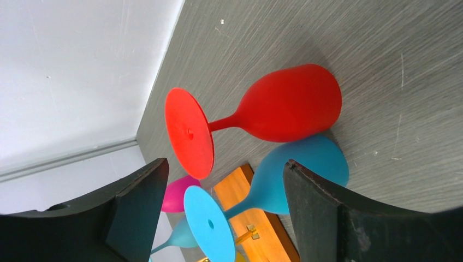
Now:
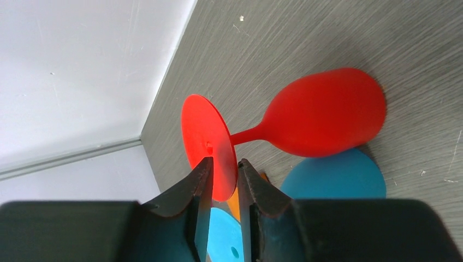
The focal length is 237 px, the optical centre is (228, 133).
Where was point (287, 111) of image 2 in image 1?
[253, 102]
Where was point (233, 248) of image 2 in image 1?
[209, 220]
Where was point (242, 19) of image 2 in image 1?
[222, 22]
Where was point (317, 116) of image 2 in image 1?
[279, 106]
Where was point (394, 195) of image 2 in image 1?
[355, 175]
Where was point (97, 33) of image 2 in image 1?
[90, 38]
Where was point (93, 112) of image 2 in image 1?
[88, 114]
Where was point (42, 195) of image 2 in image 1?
[41, 196]
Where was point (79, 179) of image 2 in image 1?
[78, 179]
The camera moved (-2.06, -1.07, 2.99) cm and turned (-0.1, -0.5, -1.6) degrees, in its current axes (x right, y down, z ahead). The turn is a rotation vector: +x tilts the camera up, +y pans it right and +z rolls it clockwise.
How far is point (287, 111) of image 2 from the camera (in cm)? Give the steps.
Same point in image 1: (253, 102)
Lens distortion: small
Without the rotation = (253, 102) rotated by (0.1, 0.5, 1.6) degrees = (256, 102)
Parallax in x = 256 − 287 = -31 px
Pixels from centre = 256 − 228 = 28 px
Depth = (focal length × move right − pixels from centre × move ahead) ÷ parallax = (237 × (-2.06) − 28 × 2.99) ÷ (-31) = (-488.22 − 83.72) ÷ (-31) = -571.94 ÷ (-31) = 18.4 cm
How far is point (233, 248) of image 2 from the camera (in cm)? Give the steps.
Same point in image 1: (209, 220)
Lens distortion: small
Without the rotation = (209, 220) rotated by (0.1, 0.5, 1.6) degrees = (209, 219)
Parallax in y = 219 − 248 = -29 px
Pixels from centre = 219 − 133 = 86 px
Depth = (focal length × move down − pixels from centre × move ahead) ÷ parallax = (237 × (-1.07) − 86 × 2.99) ÷ (-29) = (-253.59 − 257.14) ÷ (-29) = -510.73 ÷ (-29) = 17.6 cm
